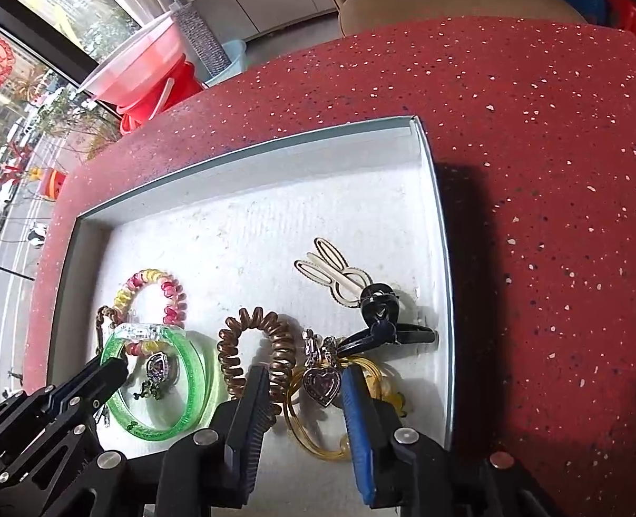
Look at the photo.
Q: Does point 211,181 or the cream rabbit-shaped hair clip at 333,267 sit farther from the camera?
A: It's point 211,181.
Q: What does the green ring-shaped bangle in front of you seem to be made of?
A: It seems to be made of translucent plastic or a similar glassy material.
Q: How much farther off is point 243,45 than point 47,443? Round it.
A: Point 243,45 is farther by 43 inches.
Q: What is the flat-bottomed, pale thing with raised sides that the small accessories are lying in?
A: It is a shallow box or box lid being used as a tray.
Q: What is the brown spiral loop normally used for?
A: It is normally used for tying back hair.
